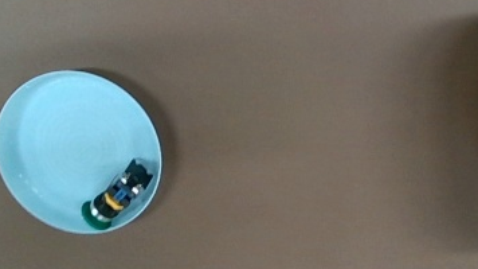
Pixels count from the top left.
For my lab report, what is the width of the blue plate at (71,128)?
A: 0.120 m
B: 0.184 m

B

